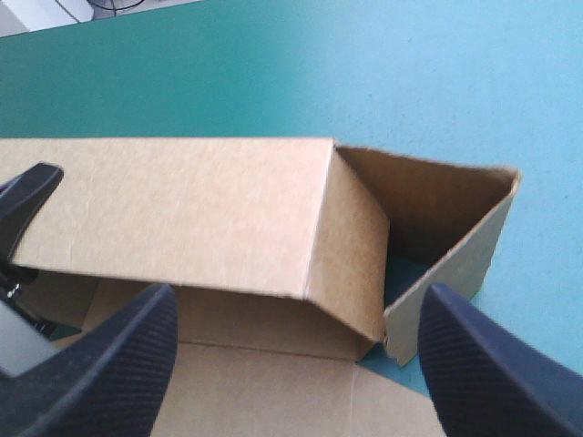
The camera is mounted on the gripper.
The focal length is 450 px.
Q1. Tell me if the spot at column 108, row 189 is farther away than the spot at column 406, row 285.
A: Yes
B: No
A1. B

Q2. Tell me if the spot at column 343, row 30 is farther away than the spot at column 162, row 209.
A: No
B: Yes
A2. B

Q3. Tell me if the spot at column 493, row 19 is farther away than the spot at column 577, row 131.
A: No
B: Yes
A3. B

